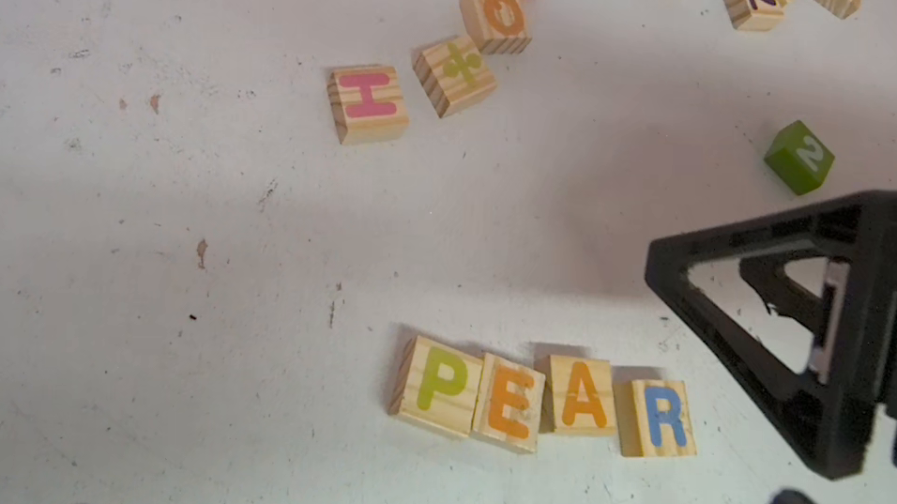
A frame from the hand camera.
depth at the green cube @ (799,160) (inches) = 14.2
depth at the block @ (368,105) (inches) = 10.9
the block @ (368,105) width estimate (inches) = 1.3
